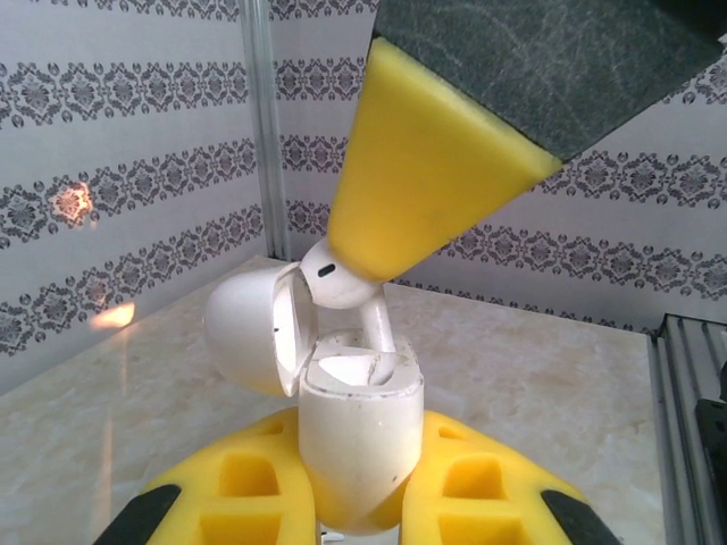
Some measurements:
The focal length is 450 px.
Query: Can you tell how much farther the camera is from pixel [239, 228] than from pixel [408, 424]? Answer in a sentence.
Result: The gap is 821 millimeters.
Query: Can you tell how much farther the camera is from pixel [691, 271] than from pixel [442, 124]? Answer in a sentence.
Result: The gap is 571 millimeters.
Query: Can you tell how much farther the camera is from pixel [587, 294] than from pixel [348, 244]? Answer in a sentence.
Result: The gap is 636 millimeters.
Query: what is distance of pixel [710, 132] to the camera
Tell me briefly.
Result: Depth: 569 millimeters.
